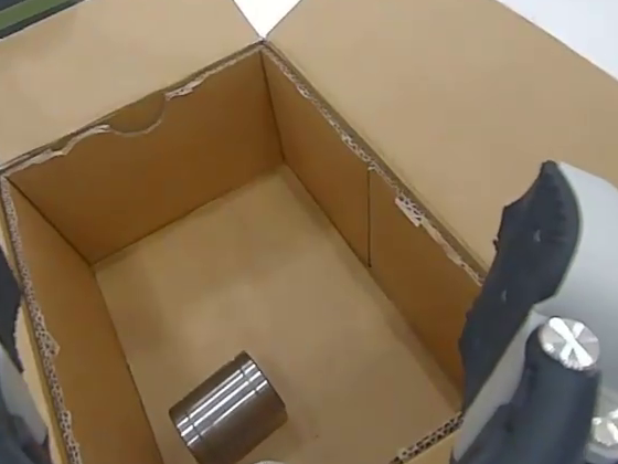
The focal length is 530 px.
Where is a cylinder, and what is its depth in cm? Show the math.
Pixel: (228, 413)
Edge pixels: (187, 449), (271, 382)
Span in pixels = √((271 - 187)² + (449 - 382)²) = 107 px
True span ≈ 7.1 cm
Distance from the camera = focal length · true span / span in pixels = 530 · 7.1 / 107 = 35.2 cm
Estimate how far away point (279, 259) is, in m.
0.47
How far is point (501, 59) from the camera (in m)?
0.30
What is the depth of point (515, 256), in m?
0.10
